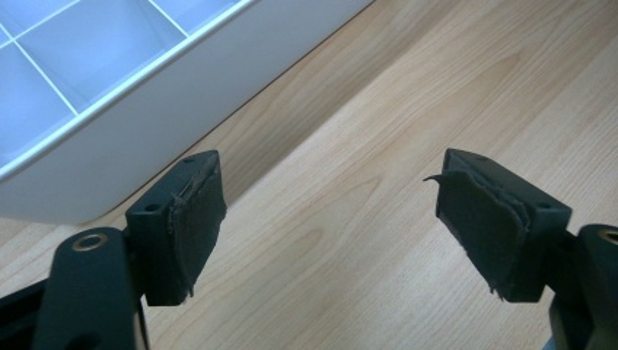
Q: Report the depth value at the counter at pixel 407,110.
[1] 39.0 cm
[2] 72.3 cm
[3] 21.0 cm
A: [3] 21.0 cm
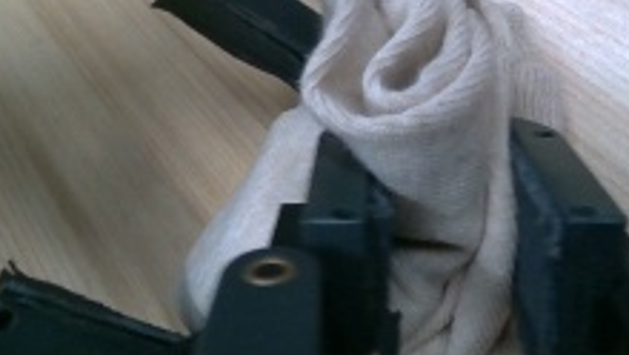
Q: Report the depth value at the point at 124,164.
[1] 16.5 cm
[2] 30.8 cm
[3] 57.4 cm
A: [1] 16.5 cm
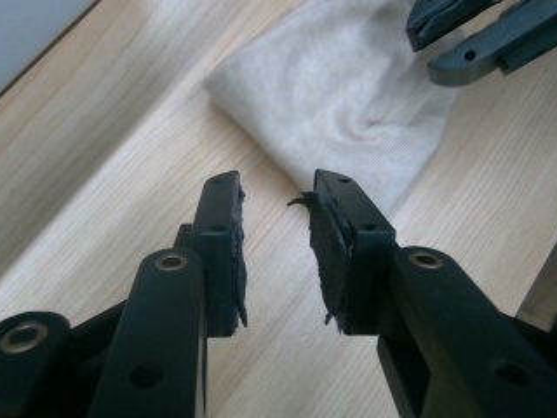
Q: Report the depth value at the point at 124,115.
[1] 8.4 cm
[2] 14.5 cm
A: [2] 14.5 cm
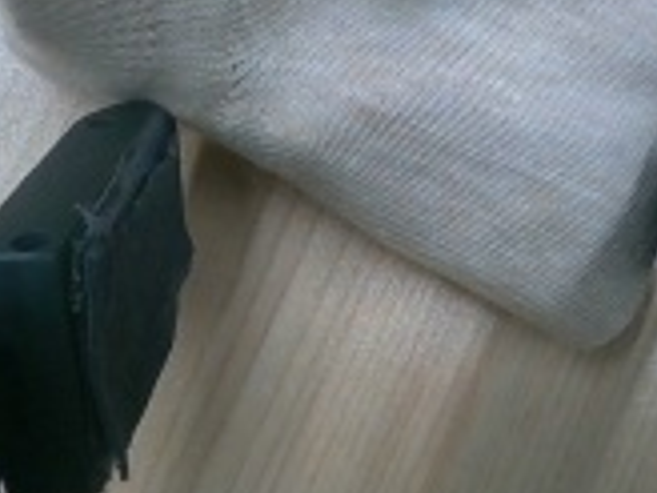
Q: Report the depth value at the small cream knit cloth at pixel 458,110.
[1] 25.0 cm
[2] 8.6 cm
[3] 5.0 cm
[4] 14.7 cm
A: [2] 8.6 cm
